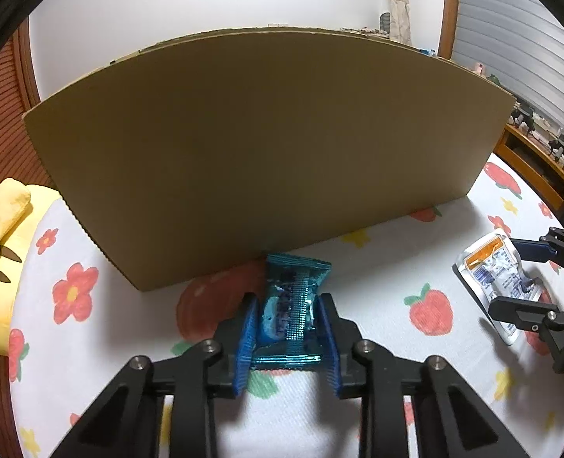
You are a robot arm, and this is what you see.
[INFO] front-most of the spot at pixel column 473, row 199, the spot at pixel column 100, row 345: The spot at pixel column 100, row 345.
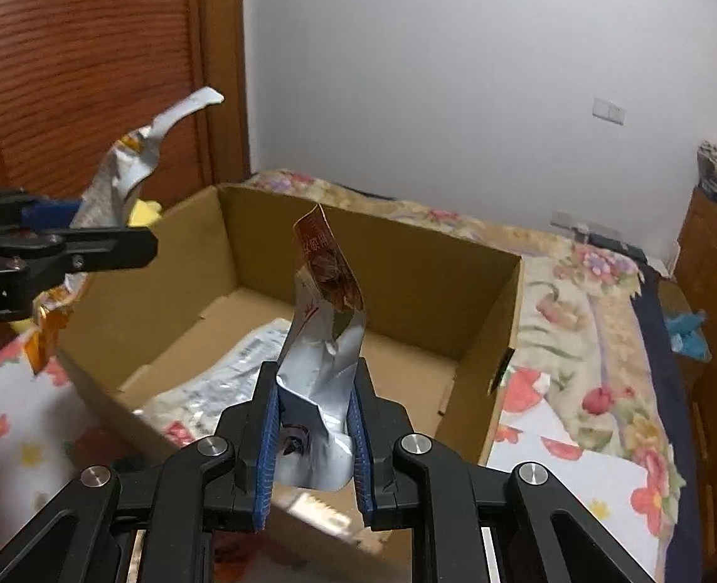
[INFO] front-most of the spot at pixel column 126, row 299, the spot at pixel column 466, row 69: The spot at pixel column 126, row 299.
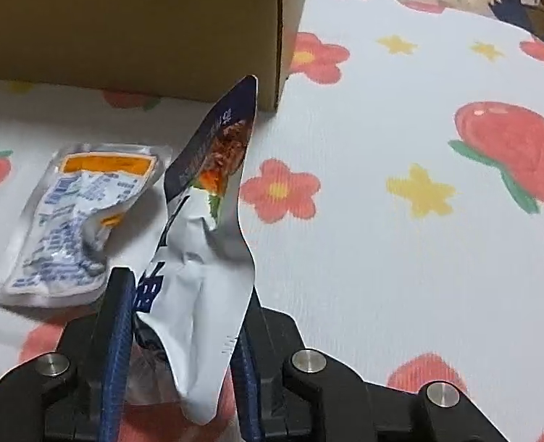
[INFO] front-most of the spot at pixel column 511, row 308, the spot at pixel column 59, row 29: The spot at pixel column 511, row 308.
